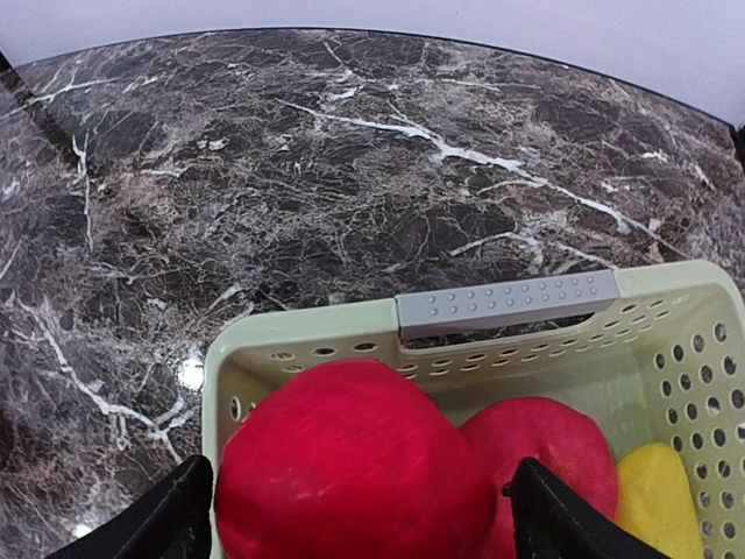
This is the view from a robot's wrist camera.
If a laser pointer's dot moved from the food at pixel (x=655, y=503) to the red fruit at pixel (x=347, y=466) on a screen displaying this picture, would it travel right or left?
Left
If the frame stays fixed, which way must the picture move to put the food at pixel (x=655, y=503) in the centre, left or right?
Left
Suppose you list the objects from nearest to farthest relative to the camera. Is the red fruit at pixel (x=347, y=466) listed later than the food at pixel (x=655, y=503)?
No
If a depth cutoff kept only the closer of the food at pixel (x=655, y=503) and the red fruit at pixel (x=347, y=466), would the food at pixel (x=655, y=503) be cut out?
Yes
